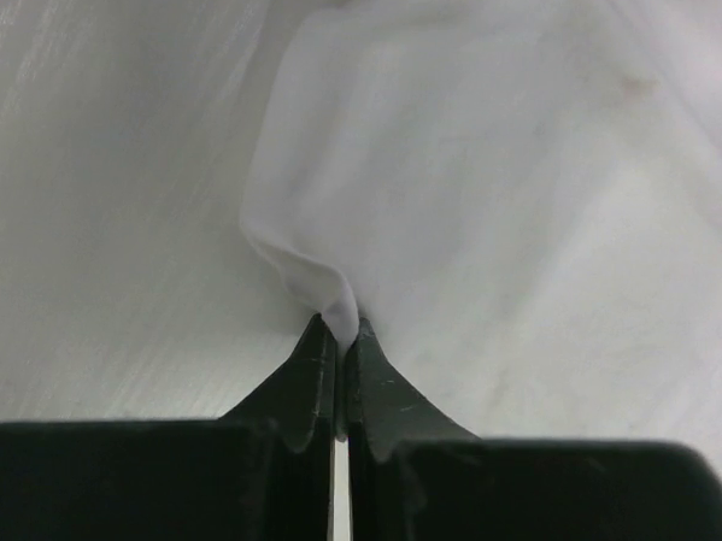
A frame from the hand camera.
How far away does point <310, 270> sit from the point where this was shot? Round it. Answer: Estimated at 0.14 metres.
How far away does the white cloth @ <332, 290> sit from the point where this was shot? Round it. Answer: Estimated at 0.14 metres.
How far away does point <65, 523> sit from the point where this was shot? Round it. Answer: Estimated at 0.03 metres.
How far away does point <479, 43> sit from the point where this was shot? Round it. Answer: Estimated at 0.13 metres.
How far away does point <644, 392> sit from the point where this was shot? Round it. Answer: Estimated at 0.21 metres.
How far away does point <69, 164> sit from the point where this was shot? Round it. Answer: Estimated at 0.11 metres.
